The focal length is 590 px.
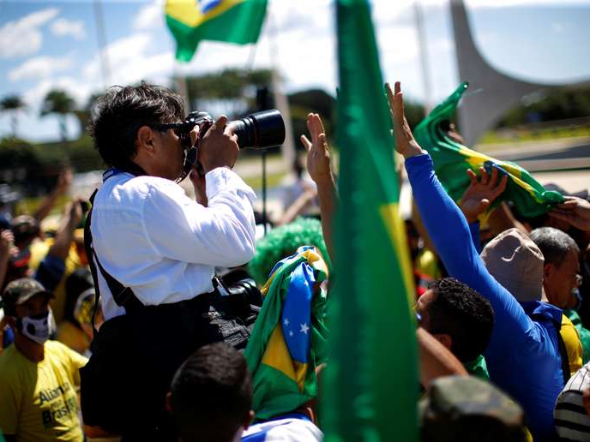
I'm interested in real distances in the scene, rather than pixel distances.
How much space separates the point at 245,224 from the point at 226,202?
0.30 feet

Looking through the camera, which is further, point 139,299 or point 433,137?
point 433,137

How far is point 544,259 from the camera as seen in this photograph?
8.10ft

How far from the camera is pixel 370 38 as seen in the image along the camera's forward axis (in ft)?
3.66

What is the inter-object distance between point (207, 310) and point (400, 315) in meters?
0.91

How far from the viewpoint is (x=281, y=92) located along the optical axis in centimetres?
2130

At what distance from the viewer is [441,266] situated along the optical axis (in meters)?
4.08

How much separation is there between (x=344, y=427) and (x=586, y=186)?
7.17m

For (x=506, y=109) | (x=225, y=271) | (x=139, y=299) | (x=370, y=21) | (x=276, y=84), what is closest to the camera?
(x=370, y=21)

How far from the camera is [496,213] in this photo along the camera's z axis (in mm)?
3161

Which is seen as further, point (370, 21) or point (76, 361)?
point (76, 361)

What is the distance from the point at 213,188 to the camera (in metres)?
1.91

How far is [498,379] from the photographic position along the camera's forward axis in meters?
2.13

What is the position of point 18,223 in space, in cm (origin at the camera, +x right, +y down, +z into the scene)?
(-225, 2, 483)

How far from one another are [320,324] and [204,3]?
12.7 ft

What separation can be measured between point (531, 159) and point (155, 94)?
10.1m

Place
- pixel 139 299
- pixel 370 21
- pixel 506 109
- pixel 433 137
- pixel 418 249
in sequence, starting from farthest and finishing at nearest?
pixel 506 109
pixel 418 249
pixel 433 137
pixel 139 299
pixel 370 21

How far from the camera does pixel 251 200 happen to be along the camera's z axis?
1.93 metres

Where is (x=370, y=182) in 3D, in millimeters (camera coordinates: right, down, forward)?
(137, -71, 1086)

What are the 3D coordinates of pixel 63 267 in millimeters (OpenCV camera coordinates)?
(-1603, 324, 4109)

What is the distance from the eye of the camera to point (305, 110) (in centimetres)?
5507

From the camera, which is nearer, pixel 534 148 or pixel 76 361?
pixel 76 361

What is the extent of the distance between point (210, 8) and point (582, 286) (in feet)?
11.9
